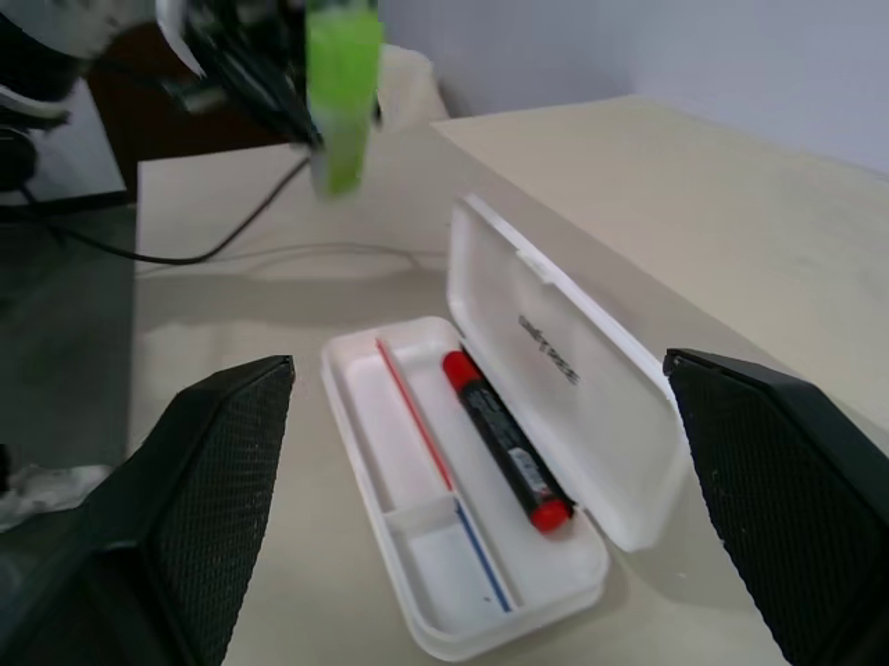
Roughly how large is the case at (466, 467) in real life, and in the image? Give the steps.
True span ≈ 14.0 cm
Edge pixels: (383, 557), (610, 316)
Span in the image = √((610 − 383)² + (557 − 316)²) = 331 px
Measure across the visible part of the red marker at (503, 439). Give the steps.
True span ≈ 1.9 cm
Edge pixels: (489, 450), (520, 428)
Span in the image = √((520 − 489)² + (450 − 428)²) = 38 px
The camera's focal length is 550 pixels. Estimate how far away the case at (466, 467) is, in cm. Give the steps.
Distance from the camera = focal length × true span / span in the image = 550 × 14.0 / 331 = 23.3 cm
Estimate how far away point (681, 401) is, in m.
0.097
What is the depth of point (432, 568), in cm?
23.4
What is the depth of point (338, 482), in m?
0.276
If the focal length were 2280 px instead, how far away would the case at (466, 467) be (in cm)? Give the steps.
Distance from the camera = focal length × true span / span in the image = 2280 × 14.0 / 331 = 96.4 cm
